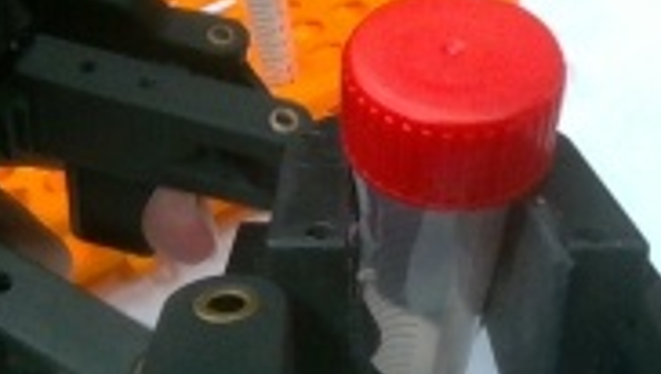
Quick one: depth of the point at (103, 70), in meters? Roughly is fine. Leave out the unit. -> 0.14
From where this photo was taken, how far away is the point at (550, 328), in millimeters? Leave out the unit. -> 74
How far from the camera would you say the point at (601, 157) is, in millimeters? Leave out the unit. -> 317
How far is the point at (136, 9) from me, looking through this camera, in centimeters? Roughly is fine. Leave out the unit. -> 14
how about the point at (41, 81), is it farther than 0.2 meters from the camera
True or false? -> False.
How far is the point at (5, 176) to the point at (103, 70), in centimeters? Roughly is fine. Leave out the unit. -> 19
